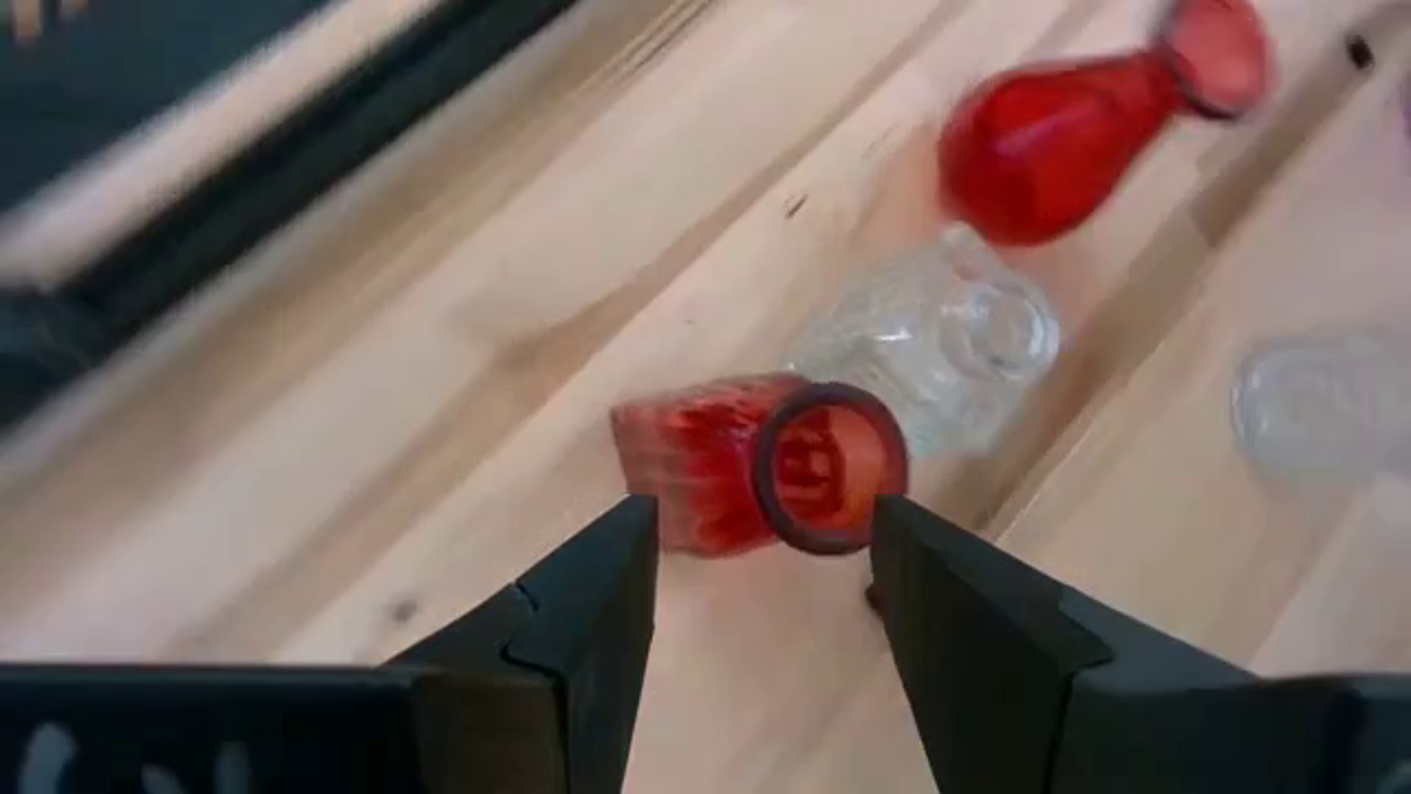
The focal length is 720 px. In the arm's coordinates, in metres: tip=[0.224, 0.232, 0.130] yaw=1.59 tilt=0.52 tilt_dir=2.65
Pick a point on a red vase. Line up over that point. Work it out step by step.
Red vase: at (1046, 135)
Going straight down, the gripper lands at: (689, 512)
Error right in the image: about 0.136 m
Error up in the image: about 0.124 m
Image right, in the arm's axes = (cos(yaw), sin(yaw)) = (cos(1.59), sin(1.59)) = (-0.019, 1.000)
Image up, in the arm's axes = (-sin(yaw), cos(yaw)) = (-1.000, -0.019)
Move = error right * image right + error up * image up = 0.136 * (-0.019, 1.000) + 0.124 * (-1.000, -0.019) = (-0.127, 0.134) m
Goal = tip + move = (0.224, 0.232) + (-0.127, 0.134) = (0.097, 0.366) m
Distance to move = sqrt((-0.127)^2 + 0.134^2) = 0.185 m
Lined up before the move (within 0.02 m)? 0.185 >= 0.02, so no
